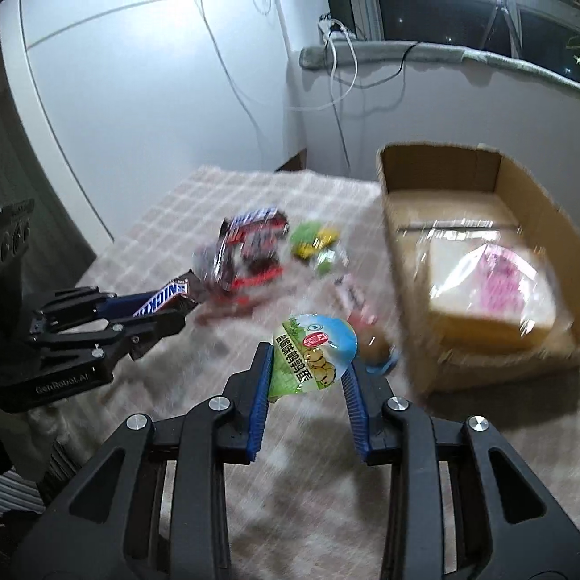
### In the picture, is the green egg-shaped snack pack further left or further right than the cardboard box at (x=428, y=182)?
left

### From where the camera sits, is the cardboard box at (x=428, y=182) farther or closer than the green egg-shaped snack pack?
farther

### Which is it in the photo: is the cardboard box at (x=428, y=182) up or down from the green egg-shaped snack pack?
up

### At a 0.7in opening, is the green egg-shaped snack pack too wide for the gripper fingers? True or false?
True.

